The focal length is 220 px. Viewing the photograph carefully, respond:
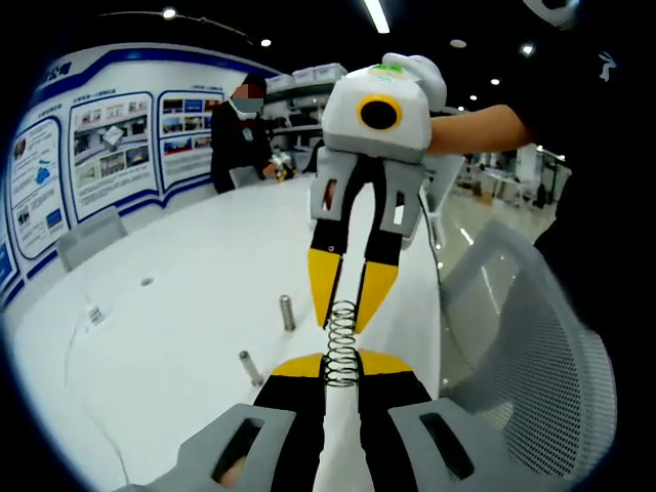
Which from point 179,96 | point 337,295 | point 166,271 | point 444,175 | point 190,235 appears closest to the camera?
point 337,295

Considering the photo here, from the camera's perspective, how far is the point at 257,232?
0.624 m

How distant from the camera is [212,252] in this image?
505 mm

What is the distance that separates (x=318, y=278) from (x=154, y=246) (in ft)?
2.379

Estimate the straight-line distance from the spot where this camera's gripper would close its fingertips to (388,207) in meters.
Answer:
0.098

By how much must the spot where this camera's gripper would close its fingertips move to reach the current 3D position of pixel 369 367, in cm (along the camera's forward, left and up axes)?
(-2.9, -1.3, 0.6)

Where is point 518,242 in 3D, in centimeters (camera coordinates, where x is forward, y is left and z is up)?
(22.1, -25.7, 1.2)

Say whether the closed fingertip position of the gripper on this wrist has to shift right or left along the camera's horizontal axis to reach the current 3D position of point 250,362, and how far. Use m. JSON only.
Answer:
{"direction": "left", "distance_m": 0.089}

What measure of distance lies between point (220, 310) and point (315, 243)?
0.912ft

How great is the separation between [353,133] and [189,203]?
2561 mm

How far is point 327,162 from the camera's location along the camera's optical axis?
152 mm

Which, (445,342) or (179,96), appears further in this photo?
(179,96)

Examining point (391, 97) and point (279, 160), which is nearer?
point (391, 97)

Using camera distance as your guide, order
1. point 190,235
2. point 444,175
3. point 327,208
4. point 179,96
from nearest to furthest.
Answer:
point 327,208, point 190,235, point 444,175, point 179,96

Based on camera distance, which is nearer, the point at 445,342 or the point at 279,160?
the point at 445,342

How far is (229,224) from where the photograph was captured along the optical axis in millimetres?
688

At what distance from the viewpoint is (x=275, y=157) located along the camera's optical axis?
147.8 centimetres

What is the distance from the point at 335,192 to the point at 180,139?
2.514m

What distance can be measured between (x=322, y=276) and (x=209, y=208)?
3.290 feet

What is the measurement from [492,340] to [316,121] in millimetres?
2510

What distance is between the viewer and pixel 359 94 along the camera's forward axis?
10.2 cm

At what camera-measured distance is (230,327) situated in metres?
0.291

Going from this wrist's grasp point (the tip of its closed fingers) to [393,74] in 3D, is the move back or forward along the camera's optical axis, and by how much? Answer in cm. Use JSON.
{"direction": "back", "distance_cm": 1.7}

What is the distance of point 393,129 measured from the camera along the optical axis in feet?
0.393

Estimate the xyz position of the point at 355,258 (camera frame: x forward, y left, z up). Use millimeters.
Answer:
(479, -48, -18)

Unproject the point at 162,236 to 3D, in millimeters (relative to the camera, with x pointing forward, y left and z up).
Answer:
(622, 637, 54)

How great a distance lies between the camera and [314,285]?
13.1 cm
